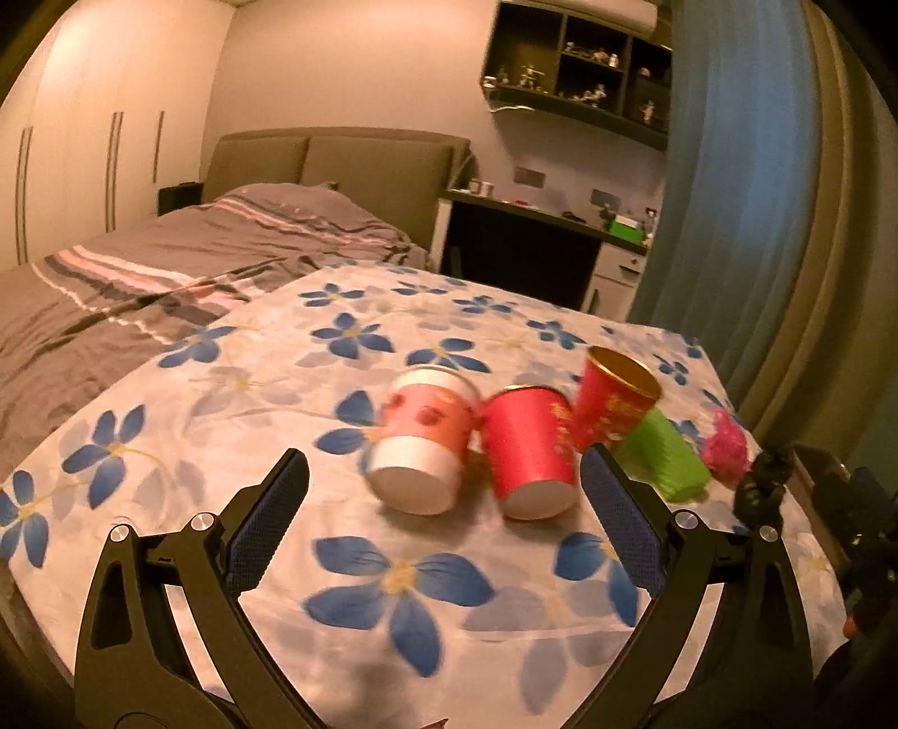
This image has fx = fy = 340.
If the red cup at (618, 388) were slid sideways to the nearer side edge of the photo, which edge would it reach, left or right?
right
If the white-and-red cup at (428, 414) is dragged toward the red cup at (618, 388), which side of the white-and-red cup at (428, 414) trails, right or left?
left
